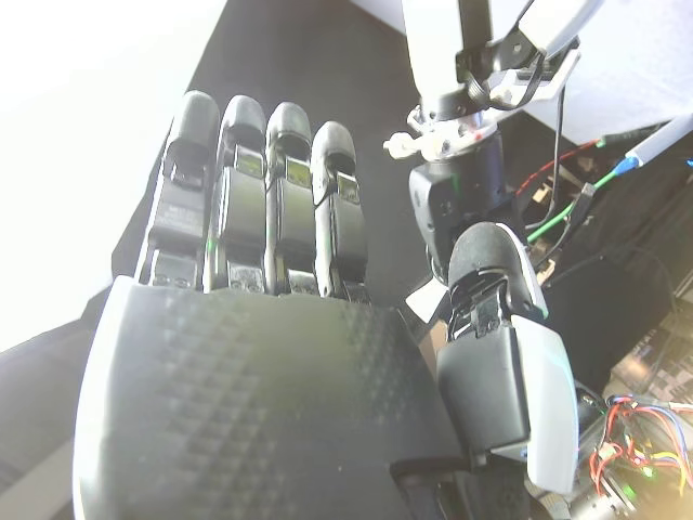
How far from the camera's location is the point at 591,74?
20.11 inches

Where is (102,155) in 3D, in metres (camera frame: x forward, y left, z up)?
(0.478, 0.346, 0.177)

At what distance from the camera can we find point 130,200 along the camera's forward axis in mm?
574

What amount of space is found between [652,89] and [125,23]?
669 millimetres

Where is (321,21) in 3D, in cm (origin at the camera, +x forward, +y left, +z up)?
(66.2, 6.8, 49.5)

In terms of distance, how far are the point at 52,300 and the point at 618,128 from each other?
38.77 inches

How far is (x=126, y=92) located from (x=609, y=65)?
2.098 feet

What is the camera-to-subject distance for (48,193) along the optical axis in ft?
1.434

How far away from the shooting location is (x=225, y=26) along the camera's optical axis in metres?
0.584

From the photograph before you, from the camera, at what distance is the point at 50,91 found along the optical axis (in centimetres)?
37.1

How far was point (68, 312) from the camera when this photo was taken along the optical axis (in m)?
0.608

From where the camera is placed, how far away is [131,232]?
2.061 feet

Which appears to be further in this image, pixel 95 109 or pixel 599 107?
pixel 599 107

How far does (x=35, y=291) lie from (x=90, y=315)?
0.558 feet

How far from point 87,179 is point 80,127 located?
0.255ft

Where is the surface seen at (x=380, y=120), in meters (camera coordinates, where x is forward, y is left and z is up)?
(0.735, -0.048, 0.338)

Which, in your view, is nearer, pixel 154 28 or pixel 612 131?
pixel 154 28

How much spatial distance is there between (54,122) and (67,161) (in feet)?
0.178

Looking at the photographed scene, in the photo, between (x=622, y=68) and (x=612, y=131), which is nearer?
(x=622, y=68)

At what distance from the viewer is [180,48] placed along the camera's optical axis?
1.591 ft

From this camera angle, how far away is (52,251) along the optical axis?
0.496 metres
